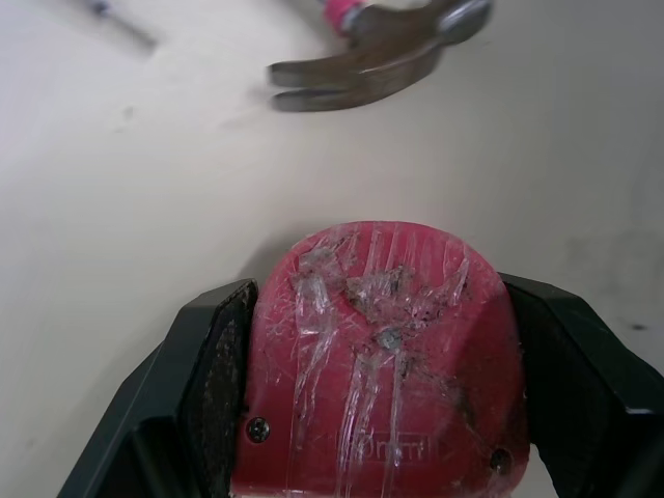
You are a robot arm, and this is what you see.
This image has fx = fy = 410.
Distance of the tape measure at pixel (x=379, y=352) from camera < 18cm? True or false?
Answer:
true
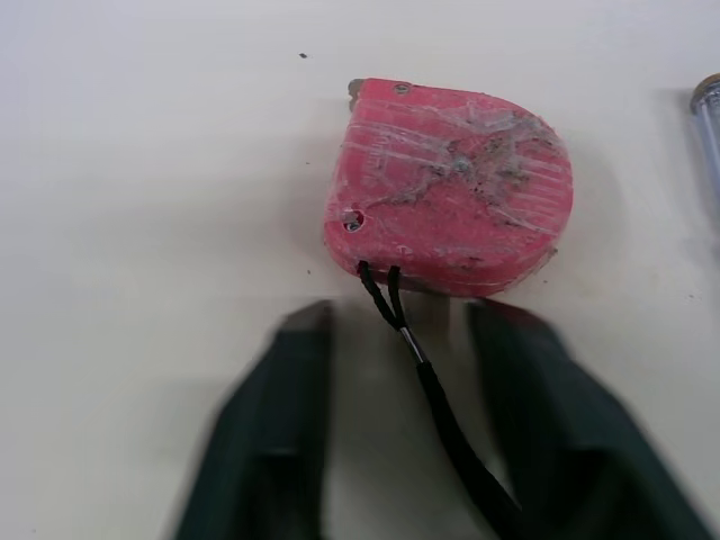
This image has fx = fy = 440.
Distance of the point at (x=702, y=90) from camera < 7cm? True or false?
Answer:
false
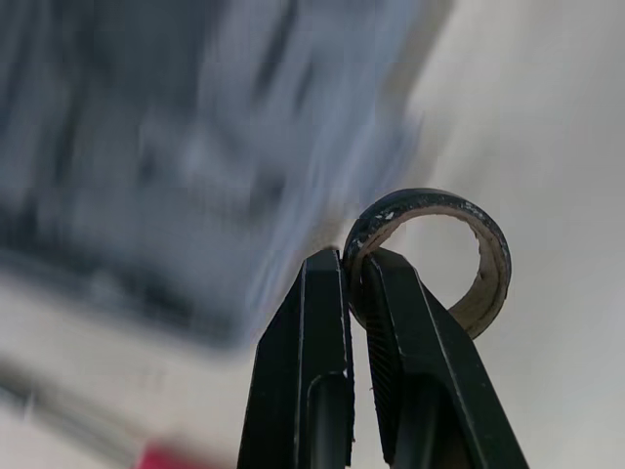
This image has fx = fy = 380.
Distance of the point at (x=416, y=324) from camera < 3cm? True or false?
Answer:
false
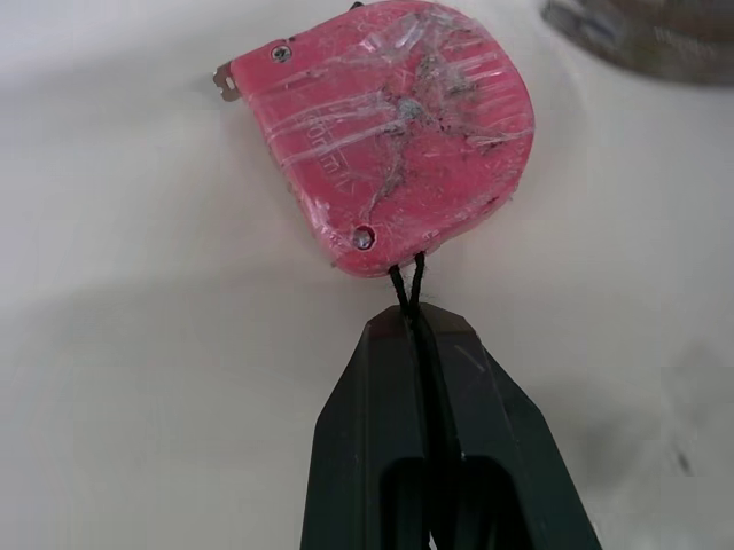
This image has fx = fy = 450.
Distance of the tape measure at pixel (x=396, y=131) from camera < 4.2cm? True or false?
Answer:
false
